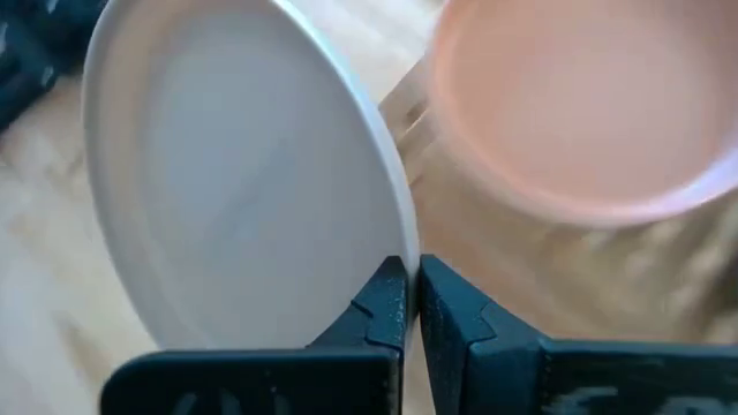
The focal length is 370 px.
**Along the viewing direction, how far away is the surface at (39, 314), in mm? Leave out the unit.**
420

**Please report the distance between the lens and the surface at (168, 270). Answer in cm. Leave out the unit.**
17.9

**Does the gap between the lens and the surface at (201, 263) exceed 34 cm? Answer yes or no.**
no

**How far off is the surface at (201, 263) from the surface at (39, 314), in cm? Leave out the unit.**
40.5

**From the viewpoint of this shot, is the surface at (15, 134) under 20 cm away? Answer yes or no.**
no

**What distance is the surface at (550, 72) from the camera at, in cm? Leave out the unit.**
22.6

